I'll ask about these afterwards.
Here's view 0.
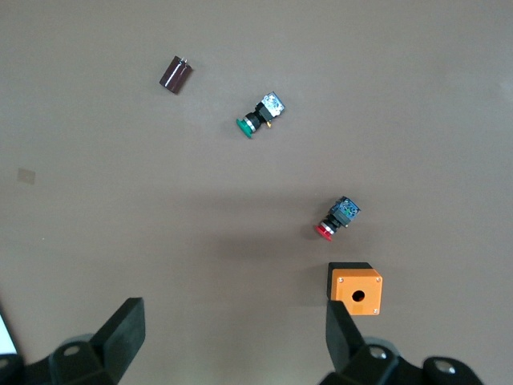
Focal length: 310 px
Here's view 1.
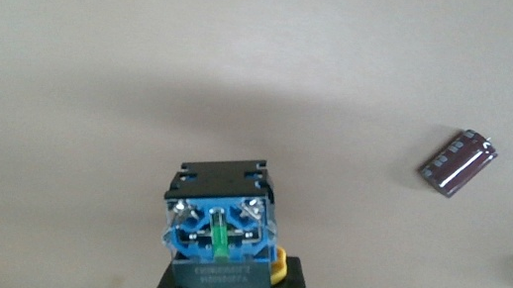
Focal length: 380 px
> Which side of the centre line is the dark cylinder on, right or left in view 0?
Left.
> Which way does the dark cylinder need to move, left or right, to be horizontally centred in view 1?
Left.
